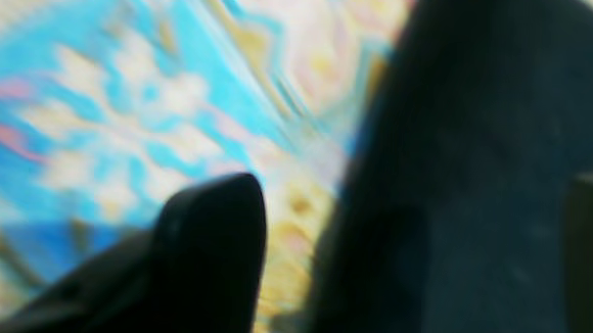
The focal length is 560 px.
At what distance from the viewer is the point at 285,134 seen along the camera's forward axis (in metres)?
0.217

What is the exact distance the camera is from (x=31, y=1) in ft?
0.701

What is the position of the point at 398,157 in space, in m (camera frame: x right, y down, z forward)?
(0.040, -0.004, 0.222)

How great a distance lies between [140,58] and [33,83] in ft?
0.112

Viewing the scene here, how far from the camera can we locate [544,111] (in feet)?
0.738

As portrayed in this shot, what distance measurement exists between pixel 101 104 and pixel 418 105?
112 millimetres

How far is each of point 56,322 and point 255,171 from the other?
0.143 meters

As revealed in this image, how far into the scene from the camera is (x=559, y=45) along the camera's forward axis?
225 millimetres

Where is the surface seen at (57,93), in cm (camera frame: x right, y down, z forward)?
(-7.6, -2.3, 21.3)

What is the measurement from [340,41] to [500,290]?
12.0 centimetres

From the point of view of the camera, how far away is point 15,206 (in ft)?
0.696

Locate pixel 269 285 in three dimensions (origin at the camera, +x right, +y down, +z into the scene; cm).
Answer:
(-1.0, 4.5, 21.6)

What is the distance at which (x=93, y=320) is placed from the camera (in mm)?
76

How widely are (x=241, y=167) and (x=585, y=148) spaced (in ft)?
0.471

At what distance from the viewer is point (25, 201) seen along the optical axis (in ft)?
0.697

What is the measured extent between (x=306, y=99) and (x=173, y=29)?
0.050 metres

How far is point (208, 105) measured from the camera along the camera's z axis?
21.6cm

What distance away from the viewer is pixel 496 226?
224mm
